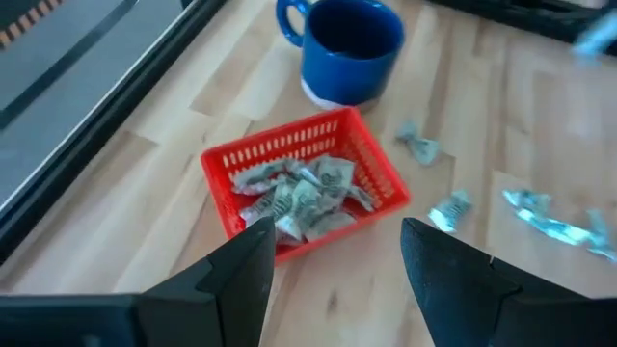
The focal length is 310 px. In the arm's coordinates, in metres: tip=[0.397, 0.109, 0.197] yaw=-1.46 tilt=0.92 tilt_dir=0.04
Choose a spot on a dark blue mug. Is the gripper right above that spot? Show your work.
Dark blue mug: pixel (350, 42)
Where the gripper would land: (304, 316)
Offset right in the picture ≈ 0.049 m
Offset up in the picture ≈ 0.299 m
Picture right, in the arm's axes = (cos(yaw), sin(yaw)) = (cos(-1.46), sin(-1.46)) = (0.111, -0.994)
Picture up, in the arm's axes = (-sin(yaw), cos(yaw)) = (0.994, 0.111)
Move = offset right × picture right + offset up × picture up = 0.049 × (0.111, -0.994) + 0.299 × (0.994, 0.111) = (0.303, -0.016) m
New position = tip + move = (0.397, 0.109) + (0.303, -0.016) = (0.700, 0.093) m
Distance to move = √(0.303² + (-0.016)²) = 0.303 m
Lined up (within 0.02 m)? 0.303 ≥ 0.02, so no
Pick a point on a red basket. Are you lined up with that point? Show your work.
Red basket: pixel (331, 133)
Where the gripper would land: (304, 316)
Offset right in the picture ≈ 0.023 m
Offset up in the picture ≈ 0.169 m
Picture right, in the arm's axes = (cos(yaw), sin(yaw)) = (cos(-1.46), sin(-1.46)) = (0.111, -0.994)
Picture up, in the arm's axes = (-sin(yaw), cos(yaw)) = (0.994, 0.111)
Move = offset right × picture right + offset up × picture up = 0.023 × (0.111, -0.994) + 0.169 × (0.994, 0.111) = (0.171, -0.004) m
New position = tip + move = (0.397, 0.109) + (0.171, -0.004) = (0.568, 0.105) m
Distance to move = √(0.171² + (-0.004)²) = 0.171 m
Lined up (within 0.02 m)? 0.171 ≥ 0.02, so no
